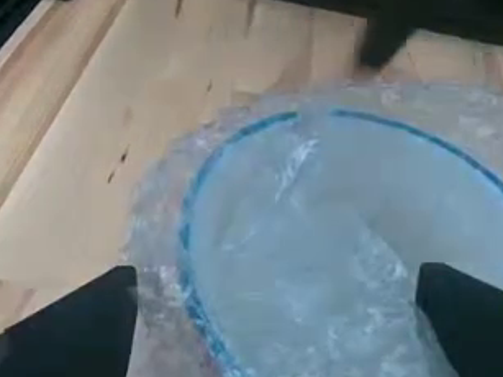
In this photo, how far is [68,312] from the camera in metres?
0.079

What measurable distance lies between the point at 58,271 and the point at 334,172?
5.24 inches

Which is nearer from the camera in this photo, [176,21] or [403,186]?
[403,186]

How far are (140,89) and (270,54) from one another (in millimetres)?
88

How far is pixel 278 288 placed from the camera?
111 millimetres

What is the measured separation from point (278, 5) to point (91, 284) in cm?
31.9

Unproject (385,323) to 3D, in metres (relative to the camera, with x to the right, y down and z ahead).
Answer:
(0.027, 0.027, 0.107)

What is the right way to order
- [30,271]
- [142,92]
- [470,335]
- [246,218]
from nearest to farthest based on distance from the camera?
[470,335] < [246,218] < [30,271] < [142,92]

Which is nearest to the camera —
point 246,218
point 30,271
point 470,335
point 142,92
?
point 470,335

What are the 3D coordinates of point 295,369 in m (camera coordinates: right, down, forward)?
(0.008, 0.034, 0.100)

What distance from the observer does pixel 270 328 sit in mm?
105

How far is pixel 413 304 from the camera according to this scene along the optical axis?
4.24 inches

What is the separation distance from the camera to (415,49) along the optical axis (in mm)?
358

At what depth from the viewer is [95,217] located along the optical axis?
0.231 meters

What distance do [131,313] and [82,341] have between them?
0.025 m

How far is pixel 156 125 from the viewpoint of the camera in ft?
0.906

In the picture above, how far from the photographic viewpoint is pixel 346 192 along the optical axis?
0.127m

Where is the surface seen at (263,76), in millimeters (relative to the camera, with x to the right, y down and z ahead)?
(6, -66, 316)

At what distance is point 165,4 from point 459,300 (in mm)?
313

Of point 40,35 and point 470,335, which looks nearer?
point 470,335

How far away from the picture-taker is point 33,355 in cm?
6.5

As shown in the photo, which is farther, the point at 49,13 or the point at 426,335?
the point at 49,13

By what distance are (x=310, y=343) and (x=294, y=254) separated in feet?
0.067
